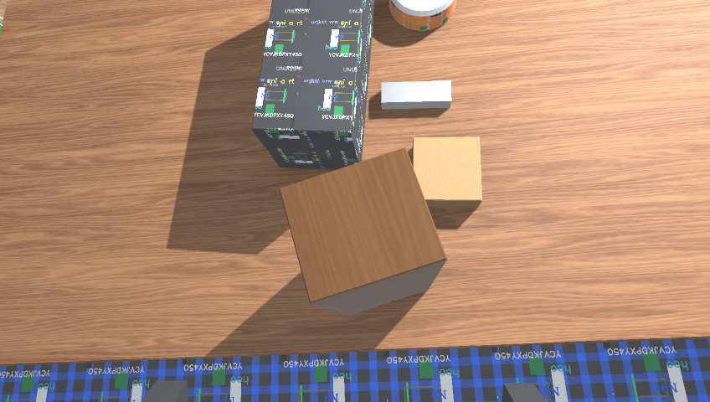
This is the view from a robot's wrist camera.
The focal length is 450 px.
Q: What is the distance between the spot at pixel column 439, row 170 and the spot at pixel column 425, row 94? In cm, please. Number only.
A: 10.1
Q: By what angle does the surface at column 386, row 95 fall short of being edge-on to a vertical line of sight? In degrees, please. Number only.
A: 90
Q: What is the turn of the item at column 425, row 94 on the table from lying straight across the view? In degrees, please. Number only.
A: 2
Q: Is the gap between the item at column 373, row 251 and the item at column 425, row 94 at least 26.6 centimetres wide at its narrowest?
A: No.
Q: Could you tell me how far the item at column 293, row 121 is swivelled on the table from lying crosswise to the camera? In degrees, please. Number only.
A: 85
